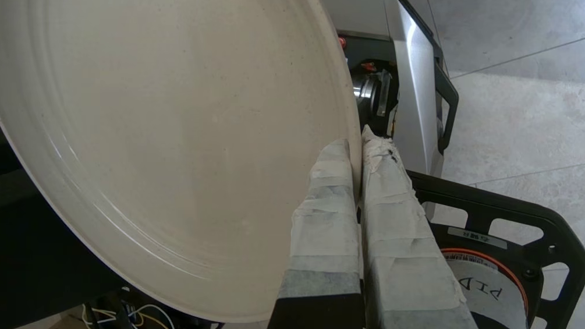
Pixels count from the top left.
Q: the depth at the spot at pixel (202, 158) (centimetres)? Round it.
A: around 20 centimetres
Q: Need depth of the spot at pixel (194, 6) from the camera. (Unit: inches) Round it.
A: around 6 inches
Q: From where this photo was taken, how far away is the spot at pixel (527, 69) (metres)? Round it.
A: around 0.95 metres
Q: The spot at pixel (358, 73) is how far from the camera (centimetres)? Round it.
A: around 93 centimetres
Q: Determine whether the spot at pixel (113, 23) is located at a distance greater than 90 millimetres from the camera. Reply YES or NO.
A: YES
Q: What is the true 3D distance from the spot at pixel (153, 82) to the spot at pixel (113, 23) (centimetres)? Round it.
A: around 3 centimetres
